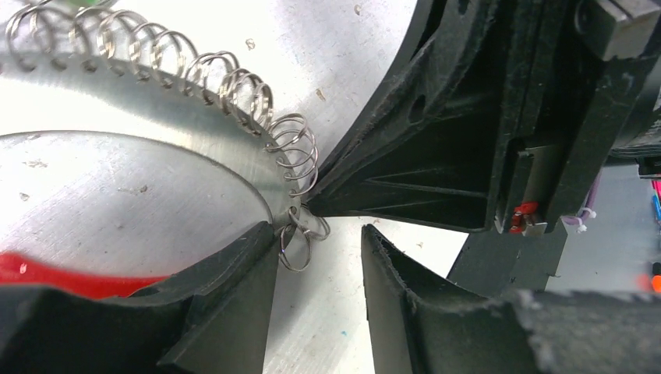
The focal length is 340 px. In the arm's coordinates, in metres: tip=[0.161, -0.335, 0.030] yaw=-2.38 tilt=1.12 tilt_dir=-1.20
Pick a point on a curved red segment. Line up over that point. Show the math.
Curved red segment: pixel (23, 270)
Going straight down, the gripper lands at: (293, 228)
Error right in the image ~ -0.099 m
Error up in the image ~ -0.014 m
Image right, in the arm's axes = (cos(yaw), sin(yaw)) = (cos(-2.38), sin(-2.38)) = (-0.724, -0.690)
Image up, in the arm's axes = (-sin(yaw), cos(yaw)) = (0.690, -0.724)
Move = error right * image right + error up * image up = -0.099 * (-0.724, -0.690) + (-0.014) * (0.690, -0.724) = (0.062, 0.078) m
Target = tip + move = (0.161, -0.335) + (0.062, 0.078) = (0.223, -0.257) m
Distance to move = sqrt(0.062**2 + 0.078**2) = 0.100 m
Lined up already (within 0.02 m)? 0.100 >= 0.02, so no
